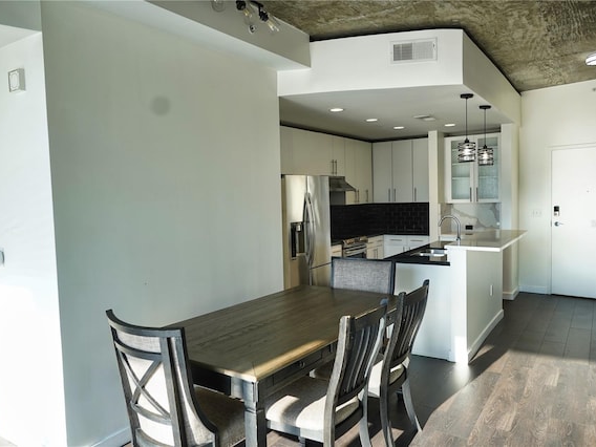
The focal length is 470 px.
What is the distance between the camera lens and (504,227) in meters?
6.31

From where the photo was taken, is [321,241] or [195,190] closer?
[195,190]

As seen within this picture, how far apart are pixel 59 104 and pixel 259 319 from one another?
1.57 meters

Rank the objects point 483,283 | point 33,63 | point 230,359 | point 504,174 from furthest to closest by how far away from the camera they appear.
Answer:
1. point 504,174
2. point 483,283
3. point 33,63
4. point 230,359

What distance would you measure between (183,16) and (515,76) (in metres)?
4.23

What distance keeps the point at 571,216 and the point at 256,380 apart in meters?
5.76

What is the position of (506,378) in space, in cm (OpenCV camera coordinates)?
(161, 119, 364)

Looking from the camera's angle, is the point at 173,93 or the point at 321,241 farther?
the point at 321,241

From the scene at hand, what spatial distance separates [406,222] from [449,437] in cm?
502

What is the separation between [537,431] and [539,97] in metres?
4.89

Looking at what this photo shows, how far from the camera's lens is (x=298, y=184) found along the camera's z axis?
479cm

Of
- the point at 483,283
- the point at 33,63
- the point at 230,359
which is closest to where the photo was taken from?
the point at 230,359

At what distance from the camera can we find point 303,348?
7.02ft

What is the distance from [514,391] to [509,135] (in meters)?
3.79

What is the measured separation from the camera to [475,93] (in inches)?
164

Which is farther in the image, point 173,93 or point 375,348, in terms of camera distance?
point 173,93

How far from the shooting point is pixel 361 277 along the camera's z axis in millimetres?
3443

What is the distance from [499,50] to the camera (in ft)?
14.6

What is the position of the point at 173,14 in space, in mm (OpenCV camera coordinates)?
(-726, -1222, 2734)

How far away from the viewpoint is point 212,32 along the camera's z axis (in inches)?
120

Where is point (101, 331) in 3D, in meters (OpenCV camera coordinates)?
(-1.12, 0.61, 2.66)

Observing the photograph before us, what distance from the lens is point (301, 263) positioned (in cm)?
488

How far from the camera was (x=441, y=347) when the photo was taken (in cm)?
413
